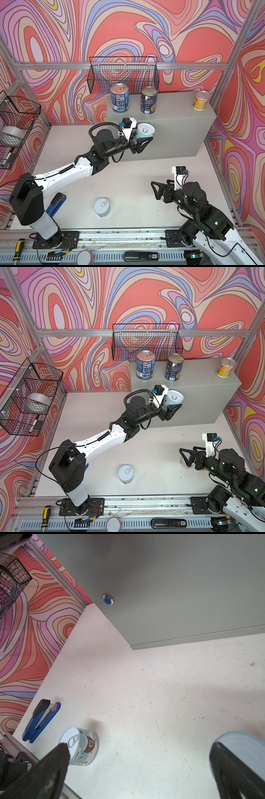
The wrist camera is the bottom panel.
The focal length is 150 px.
Input: What's the straight-line gap from fingertip to the silver-lidded can at (x=250, y=754)? (in centimetres) Answer in JSON.
Output: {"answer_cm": 17}
